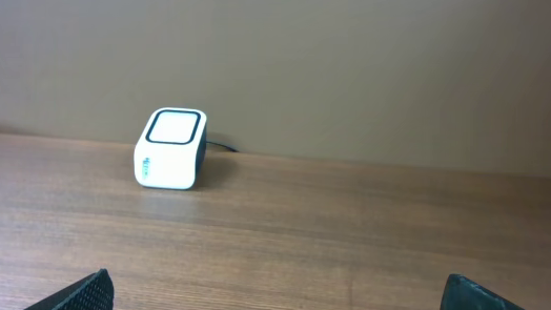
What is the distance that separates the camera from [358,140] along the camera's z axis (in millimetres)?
624

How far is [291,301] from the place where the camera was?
325mm

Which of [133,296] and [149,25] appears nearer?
[133,296]

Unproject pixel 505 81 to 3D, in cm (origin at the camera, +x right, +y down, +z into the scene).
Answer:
(38.2, -12.2, 56.4)

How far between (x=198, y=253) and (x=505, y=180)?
55.5cm

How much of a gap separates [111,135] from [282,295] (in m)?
0.486

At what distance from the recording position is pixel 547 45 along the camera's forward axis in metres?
0.538

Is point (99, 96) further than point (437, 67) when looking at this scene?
Yes

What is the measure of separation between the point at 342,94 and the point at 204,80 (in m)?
0.240

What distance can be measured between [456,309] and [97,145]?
66.5cm

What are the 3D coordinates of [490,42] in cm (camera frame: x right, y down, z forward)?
(34.3, -17.9, 54.2)

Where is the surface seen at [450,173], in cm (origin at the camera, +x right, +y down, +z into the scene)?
(31.9, 3.5, 61.5)

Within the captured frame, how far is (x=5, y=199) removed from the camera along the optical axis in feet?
1.491

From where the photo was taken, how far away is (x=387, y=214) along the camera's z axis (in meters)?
0.476

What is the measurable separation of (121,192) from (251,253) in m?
0.228

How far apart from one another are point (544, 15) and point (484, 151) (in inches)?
9.11

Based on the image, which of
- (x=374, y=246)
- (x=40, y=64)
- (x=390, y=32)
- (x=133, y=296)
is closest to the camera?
(x=133, y=296)

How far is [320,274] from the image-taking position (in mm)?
359

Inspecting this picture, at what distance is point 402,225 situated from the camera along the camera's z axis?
0.456 meters

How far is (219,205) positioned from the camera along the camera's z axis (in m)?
0.473

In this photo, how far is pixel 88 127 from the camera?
64.9 cm

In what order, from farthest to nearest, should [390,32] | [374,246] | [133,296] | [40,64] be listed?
[40,64] → [390,32] → [374,246] → [133,296]
